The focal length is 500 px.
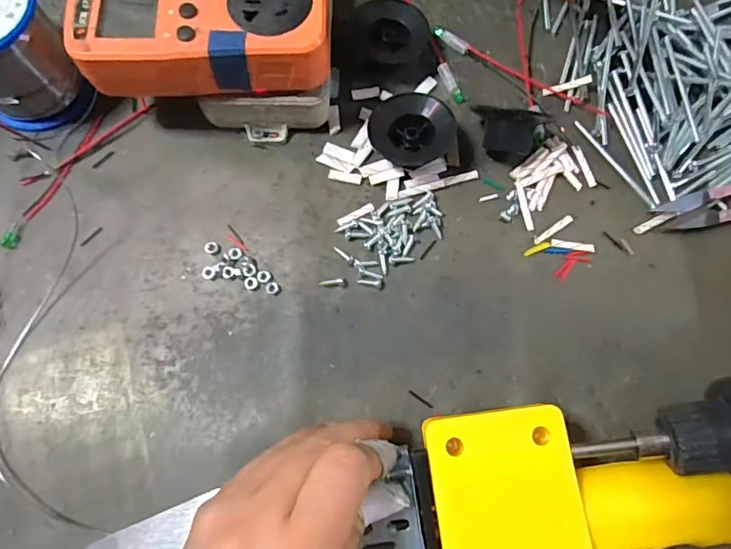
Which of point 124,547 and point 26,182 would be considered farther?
point 26,182

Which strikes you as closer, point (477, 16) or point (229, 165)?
point (229, 165)

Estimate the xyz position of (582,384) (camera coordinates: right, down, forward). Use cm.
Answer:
(11.7, 5.9, 26.5)

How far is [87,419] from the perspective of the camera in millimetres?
253

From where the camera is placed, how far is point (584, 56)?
1.049 ft

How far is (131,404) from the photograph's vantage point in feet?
0.838

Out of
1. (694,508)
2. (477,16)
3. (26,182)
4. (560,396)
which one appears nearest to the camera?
(694,508)

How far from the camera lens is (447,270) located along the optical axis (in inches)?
11.06

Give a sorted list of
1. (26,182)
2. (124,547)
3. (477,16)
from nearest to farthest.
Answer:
(124,547) < (26,182) < (477,16)

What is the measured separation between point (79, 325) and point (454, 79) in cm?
26.4

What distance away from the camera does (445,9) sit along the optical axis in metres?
0.337

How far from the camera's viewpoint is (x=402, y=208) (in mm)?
288

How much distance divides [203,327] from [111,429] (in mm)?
67

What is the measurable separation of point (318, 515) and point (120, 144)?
24.5 cm

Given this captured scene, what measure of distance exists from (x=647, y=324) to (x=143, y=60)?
29.9 cm

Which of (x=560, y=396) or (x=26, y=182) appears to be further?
(x=26, y=182)

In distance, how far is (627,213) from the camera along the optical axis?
294 mm

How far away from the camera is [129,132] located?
0.992ft

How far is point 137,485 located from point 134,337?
7.4 cm

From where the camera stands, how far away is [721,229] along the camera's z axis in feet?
0.947

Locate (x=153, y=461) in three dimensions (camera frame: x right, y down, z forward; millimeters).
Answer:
(-105, 93, 248)

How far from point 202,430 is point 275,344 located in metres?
0.056

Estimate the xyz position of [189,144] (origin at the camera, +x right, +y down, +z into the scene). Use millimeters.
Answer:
(-107, -78, 301)
